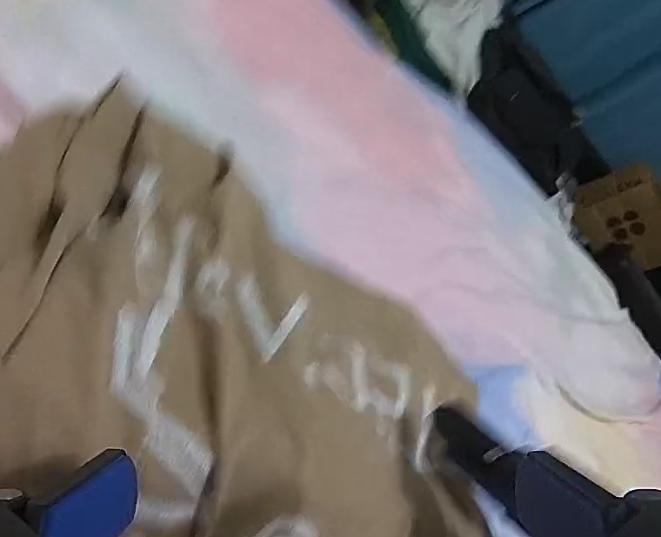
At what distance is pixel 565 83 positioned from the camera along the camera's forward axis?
1795mm

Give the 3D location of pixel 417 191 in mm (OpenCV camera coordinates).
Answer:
(81, -72, 601)

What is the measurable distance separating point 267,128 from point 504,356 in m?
0.31

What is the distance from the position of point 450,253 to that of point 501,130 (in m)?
0.85

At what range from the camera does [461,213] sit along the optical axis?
660mm

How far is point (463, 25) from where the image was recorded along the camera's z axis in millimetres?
1302

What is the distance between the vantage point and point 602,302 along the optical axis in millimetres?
936

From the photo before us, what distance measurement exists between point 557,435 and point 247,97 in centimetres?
43.9

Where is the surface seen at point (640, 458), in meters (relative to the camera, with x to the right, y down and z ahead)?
(0.436, 0.261, 0.810)

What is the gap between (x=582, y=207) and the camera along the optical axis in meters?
1.82

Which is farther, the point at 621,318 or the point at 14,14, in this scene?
the point at 621,318

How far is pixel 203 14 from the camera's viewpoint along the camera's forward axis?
1.492ft

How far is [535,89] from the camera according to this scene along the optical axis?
1.39 m

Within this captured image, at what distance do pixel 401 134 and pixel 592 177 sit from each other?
4.900ft

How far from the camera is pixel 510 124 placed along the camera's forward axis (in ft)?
4.46
